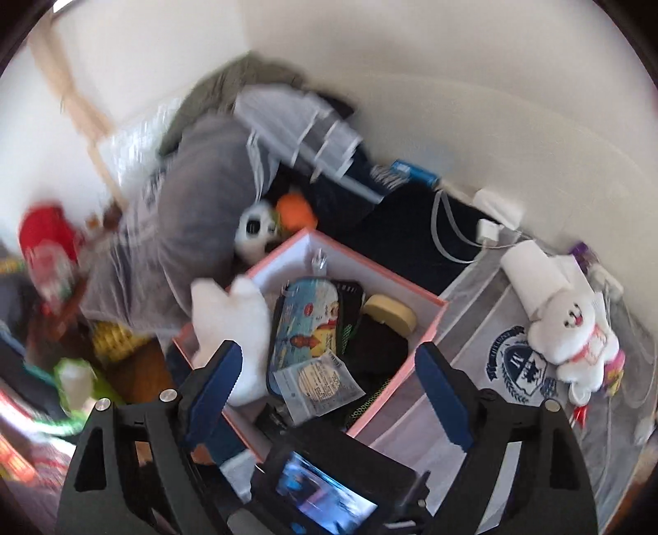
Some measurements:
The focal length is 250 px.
Measured in 3D, the distance from the spot at pixel [436, 229] to the spot at pixel [534, 223] is 13.4in.
The estimated depth of the spot at pixel [283, 104] from the camera is 17.6in.
Along the camera's viewing axis, the spot at pixel [507, 198] is 22.8in out.
As far as I can tell, the spot at pixel [122, 387] is 33.1in from the camera.
Measured from the camera, the farther of the spot at pixel [436, 229] and the spot at pixel [452, 362] is the spot at pixel [436, 229].
The estimated depth of the spot at pixel [534, 223] from the camera is 21.6in.
